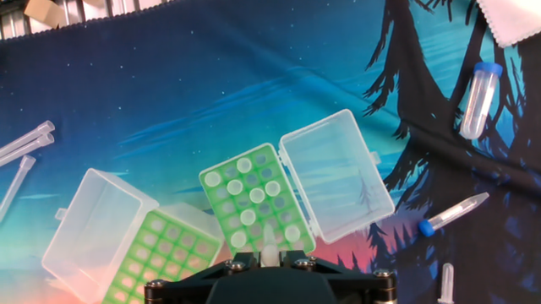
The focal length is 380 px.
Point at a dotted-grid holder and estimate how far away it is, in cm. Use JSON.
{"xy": [247, 187], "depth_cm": 40.3}
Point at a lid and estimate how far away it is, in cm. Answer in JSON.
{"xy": [324, 153], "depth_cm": 54.0}
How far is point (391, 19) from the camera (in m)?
0.543
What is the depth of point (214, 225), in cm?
53.9
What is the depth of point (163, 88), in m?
0.544
